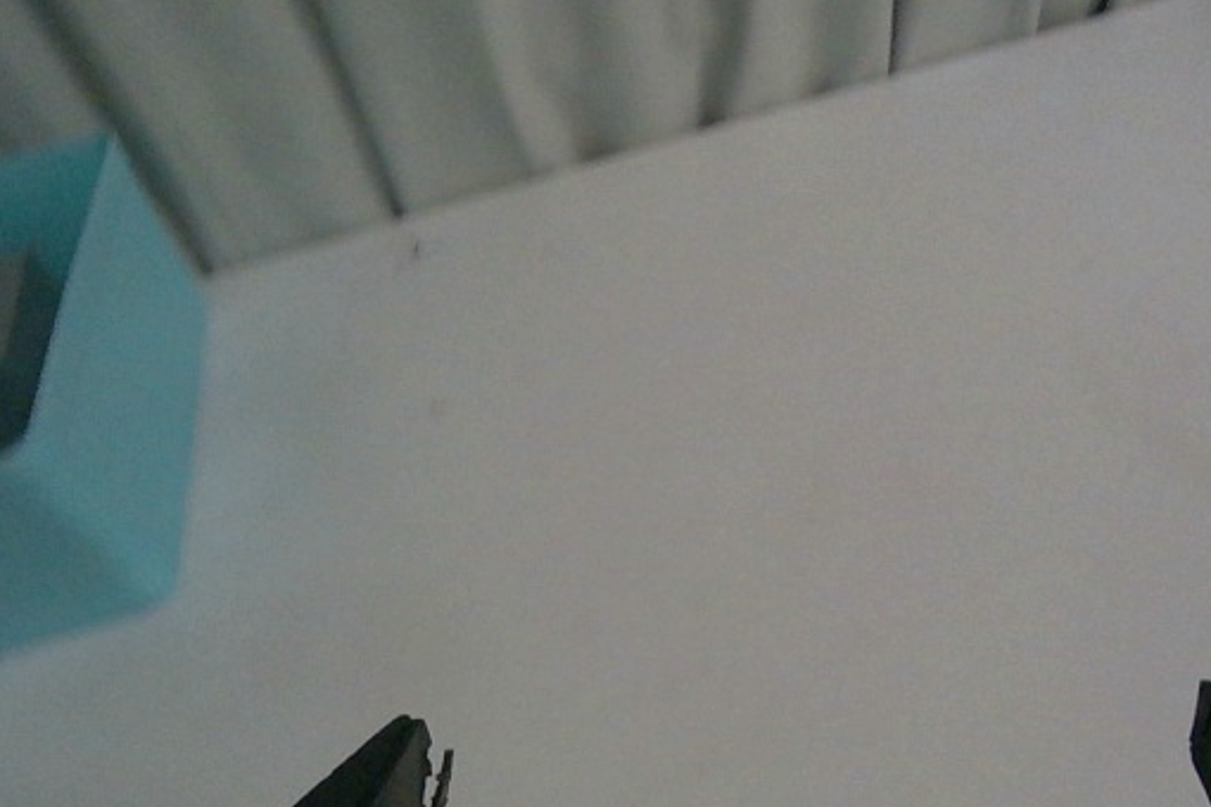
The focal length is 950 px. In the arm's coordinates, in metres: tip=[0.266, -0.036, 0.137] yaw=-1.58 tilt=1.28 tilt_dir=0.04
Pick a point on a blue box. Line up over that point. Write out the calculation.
Blue box: at (55, 445)
Spot straight below the gripper: below the picture
Gap right in the picture ≈ -0.261 m
Gap up in the picture ≈ 0.195 m
Picture right, in the arm's axes = (cos(yaw), sin(yaw)) = (cos(-1.58), sin(-1.58)) = (-0.009, -1.000)
Picture up, in the arm's axes = (-sin(yaw), cos(yaw)) = (1.000, -0.009)
Move = gap right × picture right + gap up × picture up = -0.261 × (-0.009, -1.000) + 0.195 × (1.000, -0.009) = (0.197, 0.259) m
New position = tip + move = (0.266, -0.036) + (0.197, 0.259) = (0.463, 0.223) m
Distance to move = √(0.197² + 0.259²) = 0.325 m
Already lined up (within 0.02 m)? 0.325 ≥ 0.02, so no
